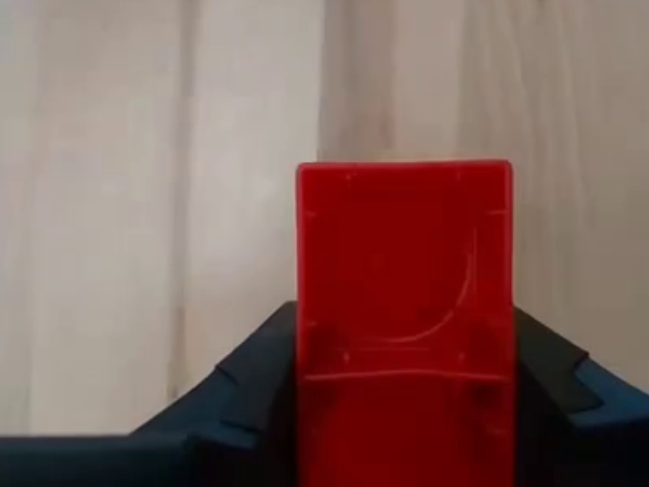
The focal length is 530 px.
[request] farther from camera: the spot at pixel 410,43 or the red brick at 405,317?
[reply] the spot at pixel 410,43
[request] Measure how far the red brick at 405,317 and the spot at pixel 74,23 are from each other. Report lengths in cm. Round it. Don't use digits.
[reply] fifteen centimetres
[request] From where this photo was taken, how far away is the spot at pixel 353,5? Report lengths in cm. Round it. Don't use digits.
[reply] eighteen centimetres
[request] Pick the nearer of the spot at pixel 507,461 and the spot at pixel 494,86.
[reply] the spot at pixel 507,461
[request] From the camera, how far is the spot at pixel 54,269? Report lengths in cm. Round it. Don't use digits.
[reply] eighteen centimetres
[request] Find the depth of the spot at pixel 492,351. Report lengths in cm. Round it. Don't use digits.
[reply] eight centimetres
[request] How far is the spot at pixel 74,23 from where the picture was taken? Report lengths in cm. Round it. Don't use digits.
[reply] seventeen centimetres
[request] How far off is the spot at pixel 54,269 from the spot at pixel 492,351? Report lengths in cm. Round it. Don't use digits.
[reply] fifteen centimetres
